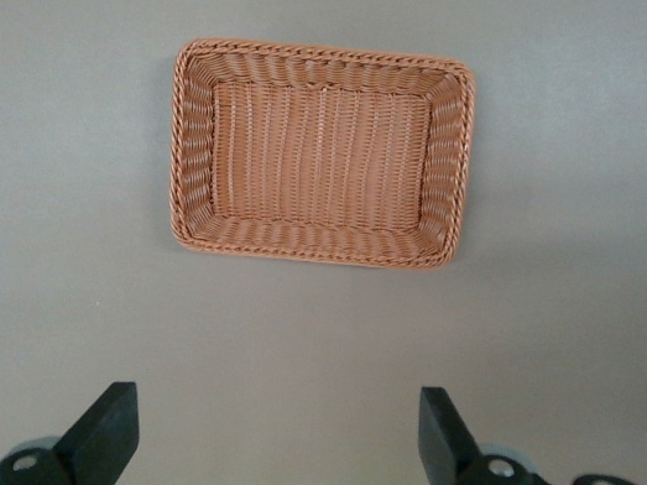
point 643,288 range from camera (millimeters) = 661
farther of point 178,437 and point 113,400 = point 178,437
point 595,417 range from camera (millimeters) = 693
